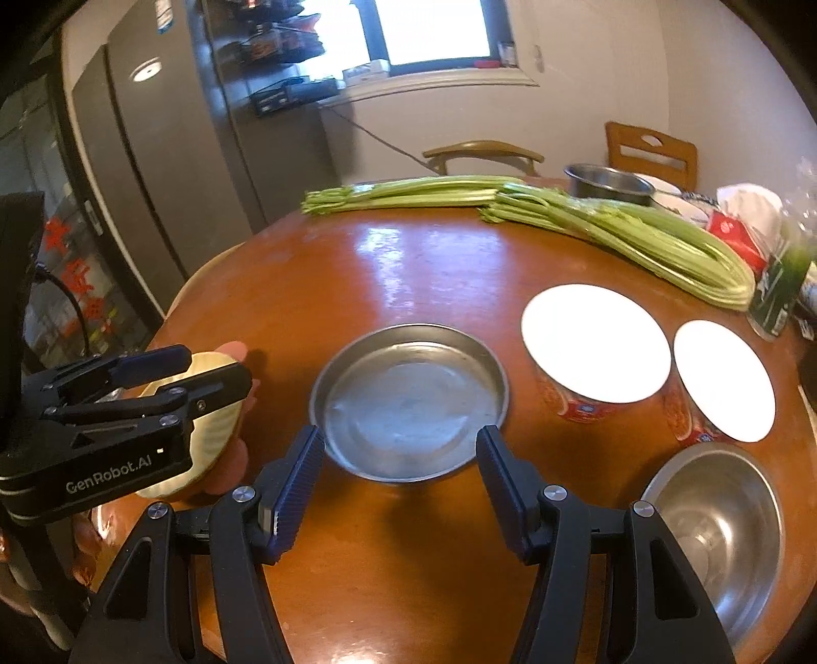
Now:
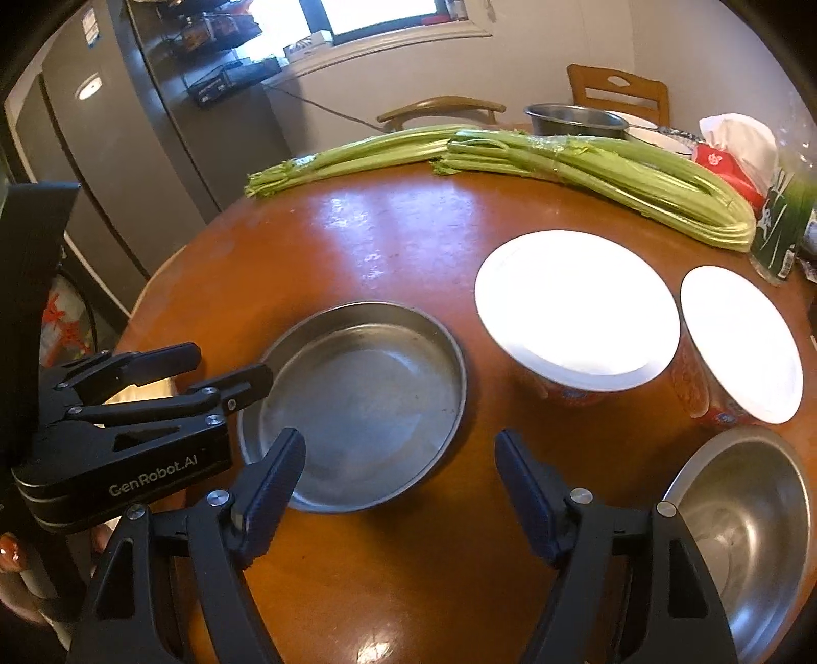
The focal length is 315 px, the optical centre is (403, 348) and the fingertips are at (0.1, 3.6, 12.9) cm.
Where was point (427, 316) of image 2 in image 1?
[478, 341]
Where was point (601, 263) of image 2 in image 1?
[615, 313]
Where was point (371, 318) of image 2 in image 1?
[427, 338]
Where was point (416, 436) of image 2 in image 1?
[462, 433]
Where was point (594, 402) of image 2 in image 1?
[602, 418]
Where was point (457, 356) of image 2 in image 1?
[501, 374]
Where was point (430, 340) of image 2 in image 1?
[477, 360]
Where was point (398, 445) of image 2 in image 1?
[446, 439]
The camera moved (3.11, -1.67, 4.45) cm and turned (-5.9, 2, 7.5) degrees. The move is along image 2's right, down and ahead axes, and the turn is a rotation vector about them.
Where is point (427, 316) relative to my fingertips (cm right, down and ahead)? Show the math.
Same point in image 1: (478, 341)
Lens distortion: small
With the camera's turn undone = (478, 341) rotated by (5.9, -2, -7.5) degrees = (463, 300)
Parallax in x = 463 - 427 = 36 px
Pixels from centre = 463 - 403 = 60 px
Depth = (focal length × move right - pixels from centre × move ahead) / parallax = (315 × 3.11 - 60 × 4.45) / 36 = (979.65 - 267) / 36 = 712.65 / 36 = 19.8 cm
Right of the camera = (x - centre x) × depth / focal length = (427 - 403) × 19.8 / 315 = 1.5 cm
Down from the camera = (y - centre y) × depth / focal length = (316 - 348) × 19.8 / 315 = -2.0 cm
From the fingertips = (right, down, depth) - fingertips = (1.5, -2.0, 19.8) - (0.1, 3.6, 12.9) = (1.4, -5.6, 6.9) cm
Is that point where the fingertips would close? no
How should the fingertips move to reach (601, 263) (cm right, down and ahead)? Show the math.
Same point in image 1: (615, 313)
Lens distortion: too large to triangulate
Depth by eye ≈ 15.2 cm
Right of the camera ≈ 11.5 cm
Down from the camera ≈ -5.0 cm
From the fingertips = (right, down, depth) - fingertips = (11.5, -5.0, 15.2) - (0.1, 3.6, 12.9) = (11.4, -8.6, 2.3) cm
Is that point where the fingertips would close? no
